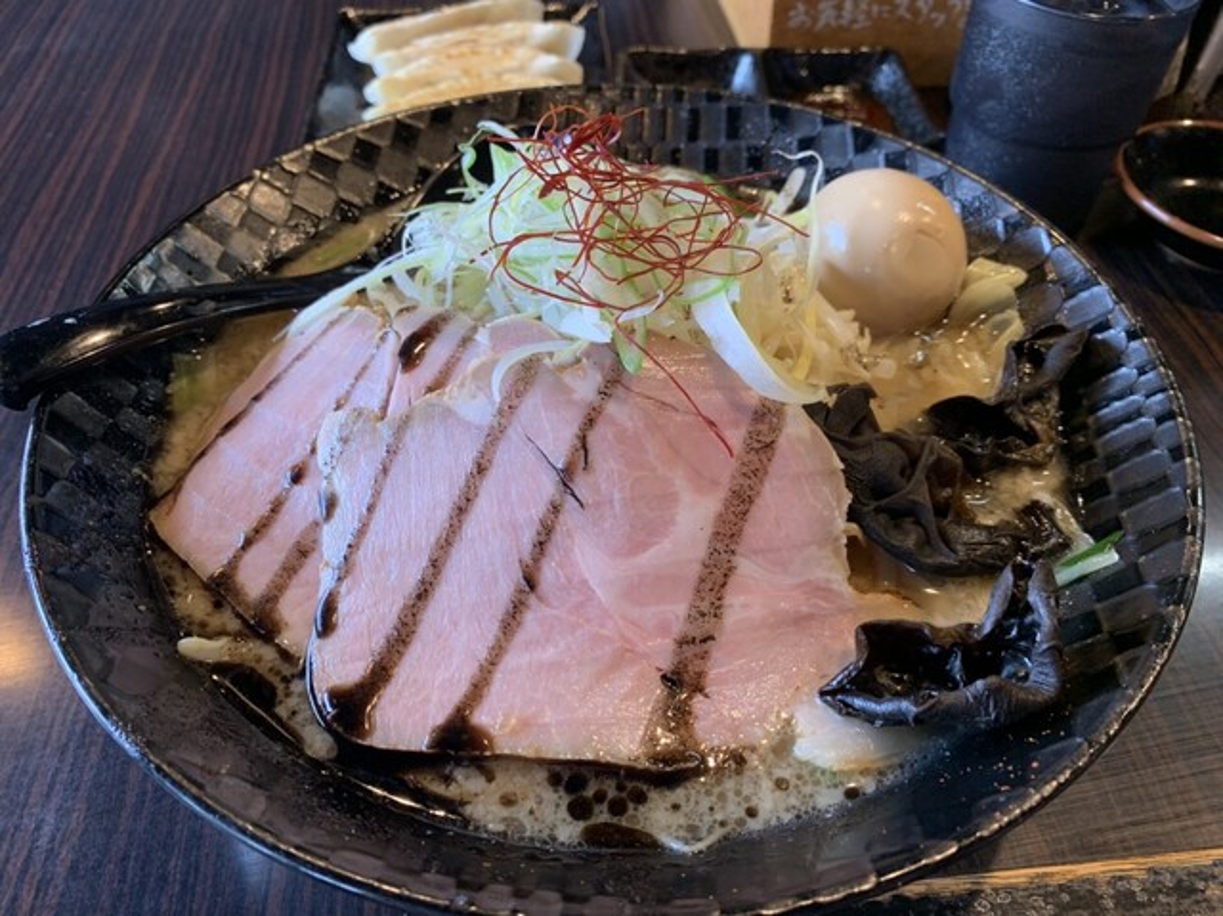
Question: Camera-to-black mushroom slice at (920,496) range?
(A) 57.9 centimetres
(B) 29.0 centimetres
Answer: (B)

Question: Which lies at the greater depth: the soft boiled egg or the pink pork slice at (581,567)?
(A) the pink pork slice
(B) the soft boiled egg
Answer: (B)

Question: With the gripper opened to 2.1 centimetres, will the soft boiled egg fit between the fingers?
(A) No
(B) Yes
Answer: (A)

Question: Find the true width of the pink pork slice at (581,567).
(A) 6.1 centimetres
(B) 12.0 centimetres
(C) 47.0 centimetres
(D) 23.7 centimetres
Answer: (B)

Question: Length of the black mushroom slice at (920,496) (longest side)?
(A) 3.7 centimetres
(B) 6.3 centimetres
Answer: (B)

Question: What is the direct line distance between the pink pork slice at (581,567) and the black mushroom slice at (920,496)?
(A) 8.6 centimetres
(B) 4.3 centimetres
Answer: (A)

